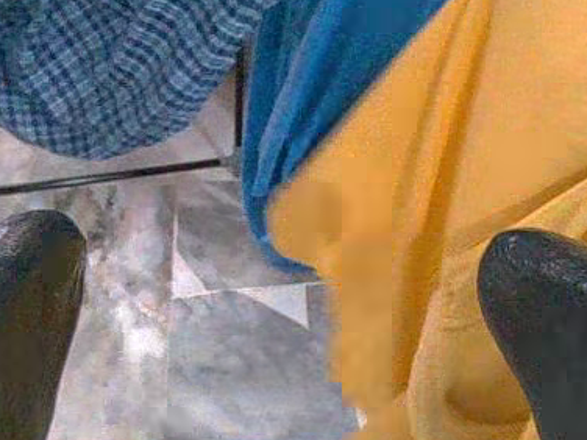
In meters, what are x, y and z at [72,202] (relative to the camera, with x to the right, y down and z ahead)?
(-0.428, -0.035, 1.176)

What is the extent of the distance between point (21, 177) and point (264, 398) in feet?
2.142

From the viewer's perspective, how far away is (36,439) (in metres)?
0.079

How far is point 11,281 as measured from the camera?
7.3cm

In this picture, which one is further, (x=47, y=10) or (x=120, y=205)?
(x=120, y=205)

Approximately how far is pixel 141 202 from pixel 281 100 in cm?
50.5

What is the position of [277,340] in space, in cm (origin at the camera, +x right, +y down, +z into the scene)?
(-2.9, 19.9, 103.7)

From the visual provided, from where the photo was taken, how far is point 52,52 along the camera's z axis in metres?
0.609

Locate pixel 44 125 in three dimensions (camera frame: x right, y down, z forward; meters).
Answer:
(-0.272, -0.103, 0.659)

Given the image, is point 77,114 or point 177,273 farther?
point 177,273

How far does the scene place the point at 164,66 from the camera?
1.983ft

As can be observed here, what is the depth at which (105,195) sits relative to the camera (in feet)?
3.955

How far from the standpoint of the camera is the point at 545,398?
0.086 m

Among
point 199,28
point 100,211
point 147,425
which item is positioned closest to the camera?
point 199,28

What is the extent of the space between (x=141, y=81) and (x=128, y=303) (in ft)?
1.671

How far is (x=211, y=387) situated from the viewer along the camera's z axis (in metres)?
0.943

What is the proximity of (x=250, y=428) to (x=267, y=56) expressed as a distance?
537 millimetres

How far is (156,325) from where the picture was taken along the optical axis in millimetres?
1005

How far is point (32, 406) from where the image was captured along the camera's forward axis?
0.076 meters

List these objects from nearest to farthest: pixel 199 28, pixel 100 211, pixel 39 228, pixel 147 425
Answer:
pixel 39 228 → pixel 199 28 → pixel 147 425 → pixel 100 211

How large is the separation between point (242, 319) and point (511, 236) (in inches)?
38.60

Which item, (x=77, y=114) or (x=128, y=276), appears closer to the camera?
(x=77, y=114)

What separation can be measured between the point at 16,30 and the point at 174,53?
0.165 m
